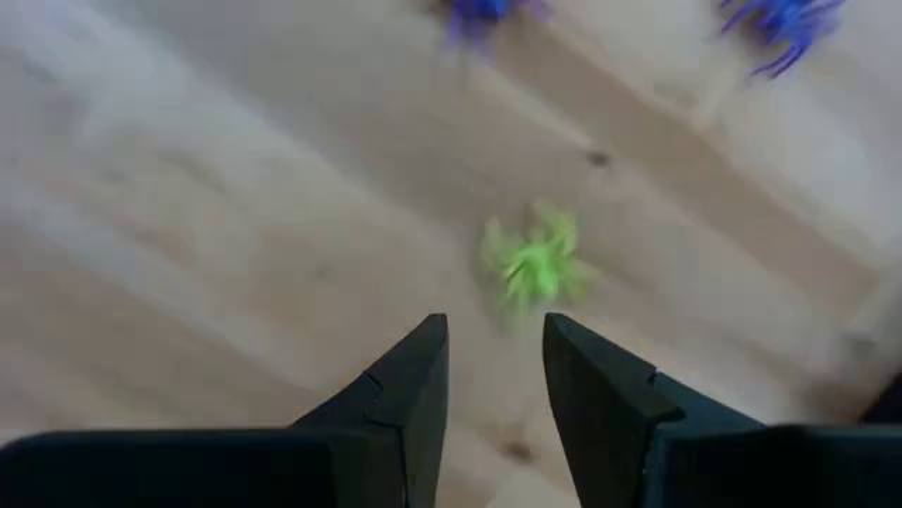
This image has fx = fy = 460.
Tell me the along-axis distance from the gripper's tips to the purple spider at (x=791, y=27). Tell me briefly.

Roughly 0.044 m.

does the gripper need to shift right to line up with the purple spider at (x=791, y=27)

yes

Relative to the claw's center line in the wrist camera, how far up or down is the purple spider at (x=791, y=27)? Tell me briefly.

Just 0.070 m up.

